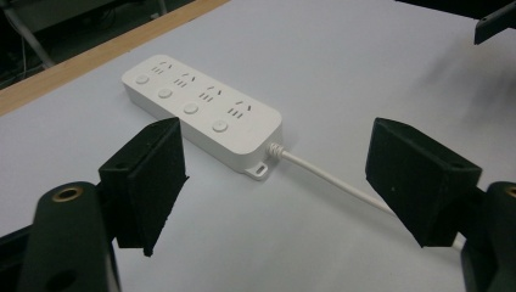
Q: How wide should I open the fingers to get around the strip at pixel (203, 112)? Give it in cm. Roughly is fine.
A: 8 cm or so.
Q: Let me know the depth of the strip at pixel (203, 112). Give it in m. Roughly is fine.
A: It's roughly 0.27 m from the lens.
